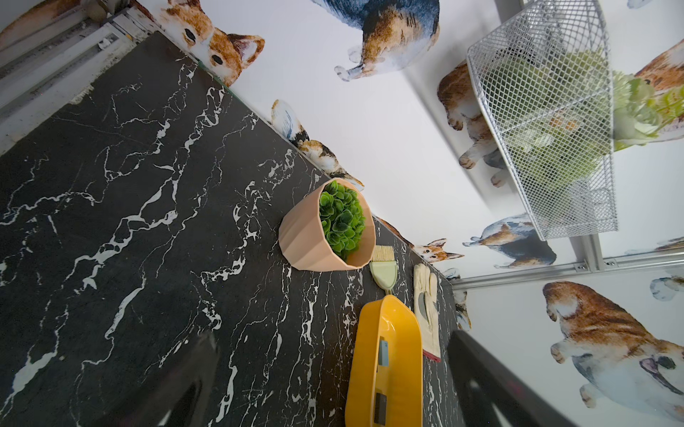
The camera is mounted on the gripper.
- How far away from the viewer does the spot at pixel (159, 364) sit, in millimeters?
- approximately 252 mm
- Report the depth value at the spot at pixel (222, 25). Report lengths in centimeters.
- approximately 37.7 cm
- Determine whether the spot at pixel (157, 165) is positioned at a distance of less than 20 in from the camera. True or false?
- true
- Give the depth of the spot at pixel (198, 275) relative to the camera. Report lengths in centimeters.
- approximately 30.5 cm
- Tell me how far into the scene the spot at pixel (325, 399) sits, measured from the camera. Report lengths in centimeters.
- approximately 38.4 cm
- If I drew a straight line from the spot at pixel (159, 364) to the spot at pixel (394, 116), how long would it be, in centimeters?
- approximately 48.5 cm
